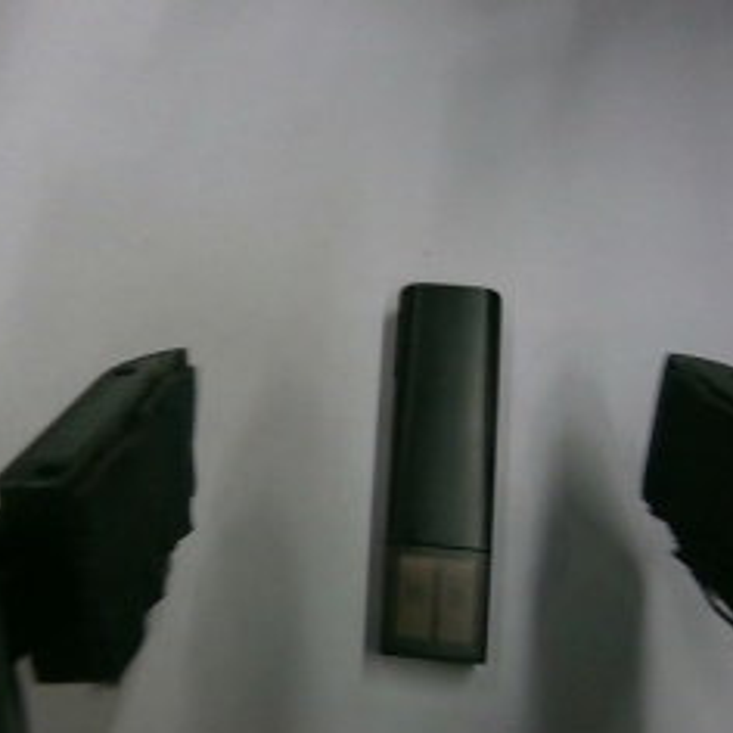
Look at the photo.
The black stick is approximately 1.6 cm in width.
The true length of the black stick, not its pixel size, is 5.9 cm.
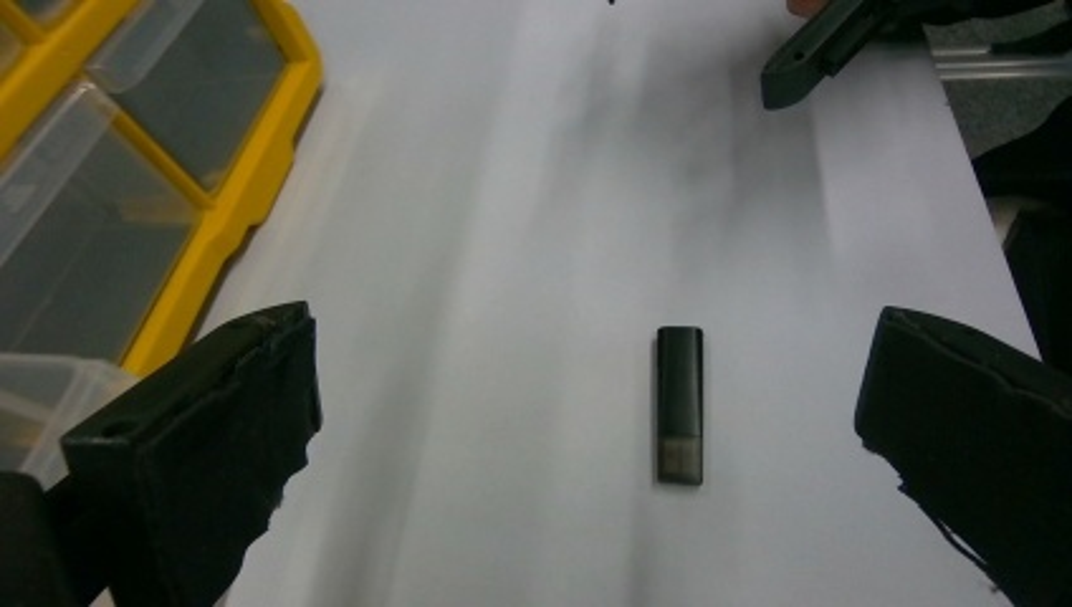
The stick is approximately 1.7 cm in width.
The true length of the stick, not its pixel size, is 6.0 cm.
